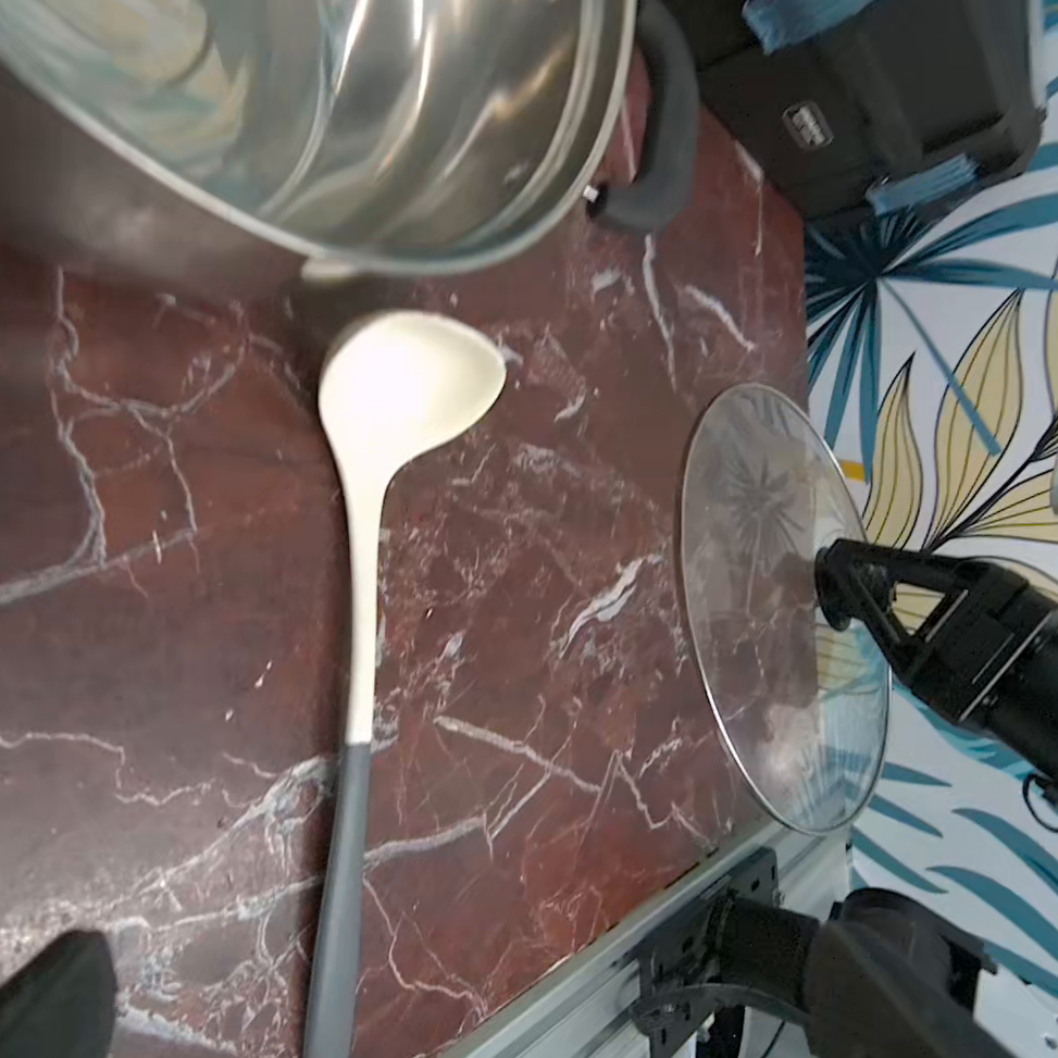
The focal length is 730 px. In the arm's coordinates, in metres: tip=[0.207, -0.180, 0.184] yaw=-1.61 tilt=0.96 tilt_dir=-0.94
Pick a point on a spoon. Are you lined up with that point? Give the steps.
Spoon: pixel (414, 375)
Spot straight below the gripper: (10, 757)
Gap right in the picture ≈ 0.122 m
Gap up in the picture ≈ 0.122 m
Picture right, in the arm's axes = (cos(yaw), sin(yaw)) = (cos(-1.61), sin(-1.61)) = (-0.039, -0.999)
Picture up, in the arm's axes = (-sin(yaw), cos(yaw)) = (0.999, -0.039)
Move = gap right * picture right + gap up * picture up = 0.122 * (-0.039, -0.999) + 0.122 * (0.999, -0.039) = (0.117, -0.127) m
New position = tip + move = (0.207, -0.180) + (0.117, -0.127) = (0.324, -0.307) m
Length of the move = sqrt(0.117^2 + (-0.127)^2) = 0.173 m
Lined up (within 0.02 m)? 0.173 >= 0.02, so no
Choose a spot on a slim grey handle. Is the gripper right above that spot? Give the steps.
Slim grey handle: pixel (335, 965)
Spot straight below the gripper: (10, 757)
Gap right in the picture ≈ 0.111 m
Gap up in the picture ≈ -0.089 m
Picture right, in the arm's axes = (cos(yaw), sin(yaw)) = (cos(-1.61), sin(-1.61)) = (-0.039, -0.999)
Picture up, in the arm's axes = (-sin(yaw), cos(yaw)) = (0.999, -0.039)
Move = gap right * picture right + gap up * picture up = 0.111 * (-0.039, -0.999) + (-0.089) * (0.999, -0.039) = (-0.093, -0.107) m
New position = tip + move = (0.207, -0.180) + (-0.093, -0.107) = (0.114, -0.287) m
Length of the move = sqrt((-0.093)^2 + (-0.107)^2) = 0.142 m
Lined up (within 0.02 m)? 0.142 >= 0.02, so no
